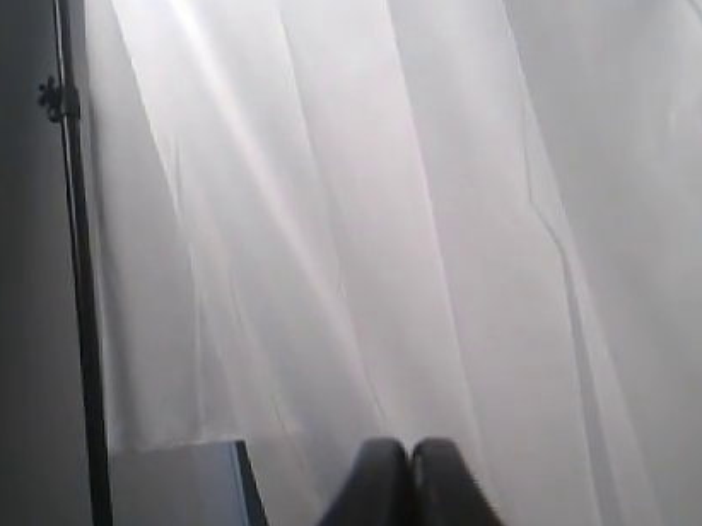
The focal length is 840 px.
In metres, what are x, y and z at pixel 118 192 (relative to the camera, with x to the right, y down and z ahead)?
(-0.258, -0.079, 0.959)

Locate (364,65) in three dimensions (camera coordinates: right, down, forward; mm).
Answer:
(14, -194, 830)

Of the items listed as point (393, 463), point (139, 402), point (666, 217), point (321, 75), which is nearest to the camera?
point (393, 463)

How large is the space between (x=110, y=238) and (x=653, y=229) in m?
0.58

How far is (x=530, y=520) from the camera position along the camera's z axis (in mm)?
808

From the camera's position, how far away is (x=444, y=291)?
816 mm

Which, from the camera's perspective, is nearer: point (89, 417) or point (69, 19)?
point (89, 417)

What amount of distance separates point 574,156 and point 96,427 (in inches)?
21.10

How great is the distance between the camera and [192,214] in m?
0.93

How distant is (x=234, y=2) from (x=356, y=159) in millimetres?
217

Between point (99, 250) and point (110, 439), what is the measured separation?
209 millimetres

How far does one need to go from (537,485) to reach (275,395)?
0.29 m

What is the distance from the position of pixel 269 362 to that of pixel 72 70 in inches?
15.43

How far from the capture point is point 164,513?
1.01 metres

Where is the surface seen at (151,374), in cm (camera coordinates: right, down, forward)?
(-22.1, 12.4, 95.1)

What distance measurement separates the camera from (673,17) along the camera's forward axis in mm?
760

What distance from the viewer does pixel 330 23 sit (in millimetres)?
844

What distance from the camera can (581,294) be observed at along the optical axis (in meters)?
0.77

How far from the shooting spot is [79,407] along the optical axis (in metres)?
0.97

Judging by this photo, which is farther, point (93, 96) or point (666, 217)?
point (93, 96)

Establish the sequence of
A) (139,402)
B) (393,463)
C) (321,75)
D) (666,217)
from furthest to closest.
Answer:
(139,402) → (321,75) → (666,217) → (393,463)

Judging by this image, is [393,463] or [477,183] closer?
[393,463]

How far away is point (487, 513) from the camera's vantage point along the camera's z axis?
0.09m
